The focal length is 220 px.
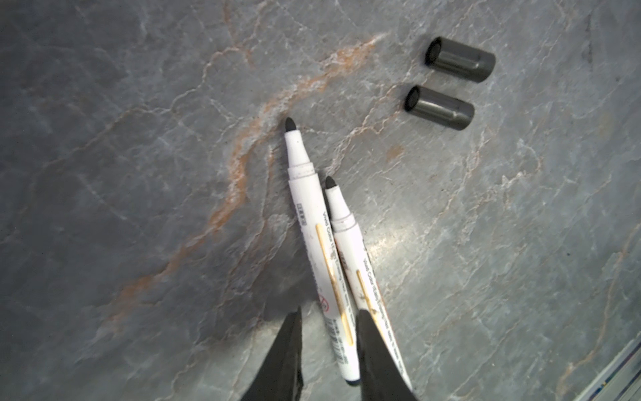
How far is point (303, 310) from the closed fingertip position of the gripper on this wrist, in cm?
2.5

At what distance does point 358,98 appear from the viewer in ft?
0.375

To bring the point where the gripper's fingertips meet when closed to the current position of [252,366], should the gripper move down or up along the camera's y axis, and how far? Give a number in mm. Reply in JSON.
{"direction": "down", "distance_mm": 27}

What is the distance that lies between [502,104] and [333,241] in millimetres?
132

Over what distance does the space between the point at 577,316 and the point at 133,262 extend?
0.986 ft

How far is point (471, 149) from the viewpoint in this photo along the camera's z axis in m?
0.136

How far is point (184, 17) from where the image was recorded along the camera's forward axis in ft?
0.299

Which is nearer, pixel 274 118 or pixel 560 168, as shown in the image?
pixel 274 118

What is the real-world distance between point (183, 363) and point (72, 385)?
1.58 inches

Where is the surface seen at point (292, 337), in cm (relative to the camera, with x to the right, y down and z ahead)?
(-1.1, 4.5, 7.7)

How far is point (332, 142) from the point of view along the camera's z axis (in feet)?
0.369

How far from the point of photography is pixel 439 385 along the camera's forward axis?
0.478ft

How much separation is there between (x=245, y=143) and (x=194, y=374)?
10.2 cm

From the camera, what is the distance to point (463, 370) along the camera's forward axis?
0.150m

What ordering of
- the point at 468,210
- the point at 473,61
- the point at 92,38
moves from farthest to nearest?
the point at 468,210 → the point at 473,61 → the point at 92,38

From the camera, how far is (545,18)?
0.469 feet

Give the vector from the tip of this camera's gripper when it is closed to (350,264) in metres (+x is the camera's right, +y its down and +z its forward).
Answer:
(0.013, -0.021, 0.015)

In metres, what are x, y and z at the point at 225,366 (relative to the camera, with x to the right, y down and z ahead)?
(-0.048, 0.076, 0.108)

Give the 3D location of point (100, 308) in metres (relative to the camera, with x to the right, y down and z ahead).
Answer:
(-0.092, 0.043, 0.092)

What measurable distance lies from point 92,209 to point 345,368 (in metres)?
0.128

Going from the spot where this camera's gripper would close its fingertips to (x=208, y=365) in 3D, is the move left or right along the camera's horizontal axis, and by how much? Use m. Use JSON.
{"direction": "left", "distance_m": 0.054}

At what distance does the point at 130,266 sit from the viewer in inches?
3.69

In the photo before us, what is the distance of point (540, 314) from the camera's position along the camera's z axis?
0.546ft

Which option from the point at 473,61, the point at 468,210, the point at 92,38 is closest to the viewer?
the point at 92,38

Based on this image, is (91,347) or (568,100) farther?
(568,100)

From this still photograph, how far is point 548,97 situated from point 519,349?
0.166 m

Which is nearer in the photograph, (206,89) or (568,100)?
(206,89)
